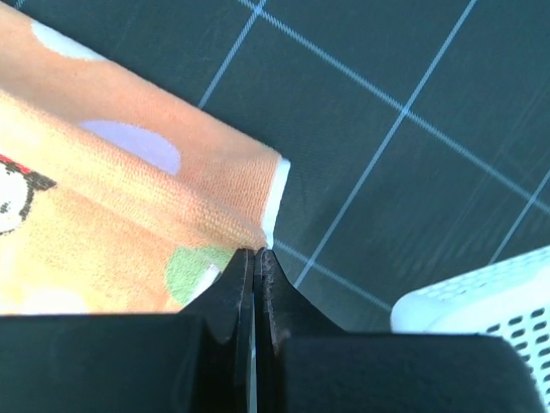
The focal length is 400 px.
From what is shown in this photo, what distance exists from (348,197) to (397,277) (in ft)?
0.201

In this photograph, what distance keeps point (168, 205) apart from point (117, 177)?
2.5 centimetres

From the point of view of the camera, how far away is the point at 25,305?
21.9 cm

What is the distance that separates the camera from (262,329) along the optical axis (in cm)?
7.9

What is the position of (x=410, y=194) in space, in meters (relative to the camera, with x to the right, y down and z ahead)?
(0.084, -0.007, 0.248)

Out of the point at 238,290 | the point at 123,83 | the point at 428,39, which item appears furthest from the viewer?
the point at 428,39

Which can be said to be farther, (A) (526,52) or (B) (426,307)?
(A) (526,52)

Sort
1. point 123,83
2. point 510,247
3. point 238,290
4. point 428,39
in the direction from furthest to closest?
point 510,247, point 428,39, point 123,83, point 238,290

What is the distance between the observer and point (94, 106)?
7.81 inches

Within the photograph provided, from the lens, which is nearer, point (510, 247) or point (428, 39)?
point (428, 39)

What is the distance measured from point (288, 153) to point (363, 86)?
6.0cm

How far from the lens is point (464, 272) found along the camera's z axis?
259 millimetres

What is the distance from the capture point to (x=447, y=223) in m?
0.253

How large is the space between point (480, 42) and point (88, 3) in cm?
23.0

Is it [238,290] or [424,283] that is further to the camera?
[424,283]

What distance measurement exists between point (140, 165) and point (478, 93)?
0.682 feet

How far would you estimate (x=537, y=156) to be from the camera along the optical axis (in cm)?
25.7

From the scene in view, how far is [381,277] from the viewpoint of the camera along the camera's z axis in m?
0.251

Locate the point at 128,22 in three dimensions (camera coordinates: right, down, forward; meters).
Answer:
(-0.081, -0.102, 0.215)

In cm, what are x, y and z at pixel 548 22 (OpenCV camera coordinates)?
(16.8, -11.3, 24.8)

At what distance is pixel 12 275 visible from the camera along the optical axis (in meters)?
0.215

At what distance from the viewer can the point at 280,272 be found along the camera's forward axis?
11.8cm
